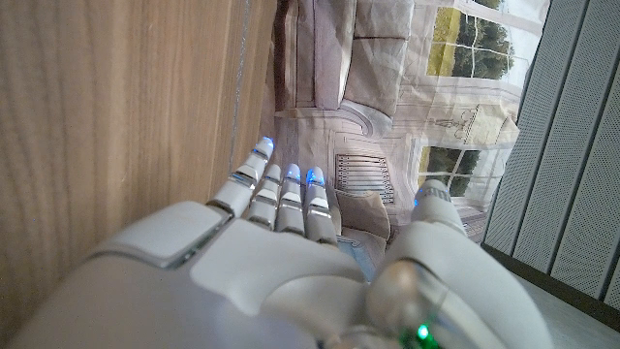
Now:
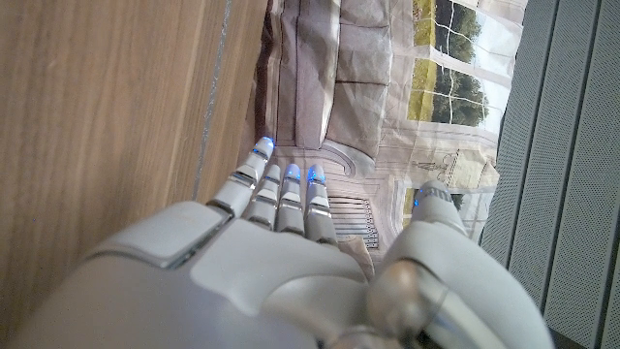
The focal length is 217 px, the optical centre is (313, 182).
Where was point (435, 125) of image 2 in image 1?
[455, 80]
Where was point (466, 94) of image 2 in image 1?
[490, 45]
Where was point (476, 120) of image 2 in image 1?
[499, 73]
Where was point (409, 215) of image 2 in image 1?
[425, 174]
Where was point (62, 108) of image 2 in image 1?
[156, 64]
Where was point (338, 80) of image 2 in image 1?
[356, 37]
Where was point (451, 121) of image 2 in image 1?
[473, 75]
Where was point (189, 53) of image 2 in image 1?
[225, 14]
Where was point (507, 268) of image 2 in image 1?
[520, 226]
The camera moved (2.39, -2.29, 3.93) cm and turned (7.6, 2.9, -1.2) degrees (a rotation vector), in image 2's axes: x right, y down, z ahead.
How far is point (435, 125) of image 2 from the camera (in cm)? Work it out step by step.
In image 1: (455, 80)
Lens distortion: small, but non-square pixels can throw off triangulation
Depth by eye ≈ 60.4 cm
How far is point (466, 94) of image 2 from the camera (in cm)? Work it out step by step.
In image 1: (490, 45)
Lens distortion: small, but non-square pixels can throw off triangulation
Depth by eye ≈ 62.7 cm
